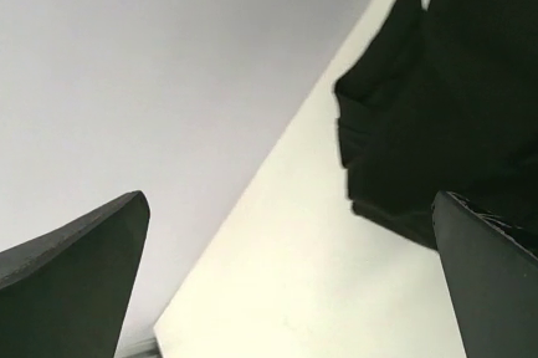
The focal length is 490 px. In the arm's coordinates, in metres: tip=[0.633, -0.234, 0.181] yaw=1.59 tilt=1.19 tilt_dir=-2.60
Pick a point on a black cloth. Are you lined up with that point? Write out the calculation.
Black cloth: at (529, 96)
Going straight down, the gripper lands at: (507, 191)
Offset right in the image ≈ 0.015 m
Offset up in the image ≈ 0.044 m
Image right, in the arm's axes = (cos(yaw), sin(yaw)) = (cos(1.59), sin(1.59)) = (-0.019, 1.000)
Image up, in the arm's axes = (-sin(yaw), cos(yaw)) = (-1.000, -0.019)
Move = offset right × image right + offset up × image up = 0.015 × (-0.019, 1.000) + 0.044 × (-1.000, -0.019) = (-0.044, 0.014) m
Goal = tip + move = (0.633, -0.234) + (-0.044, 0.014) = (0.589, -0.220) m
Length of the move = √((-0.044)² + 0.014²) = 0.046 m
Lined up (within 0.02 m)? 0.046 ≥ 0.02, so no
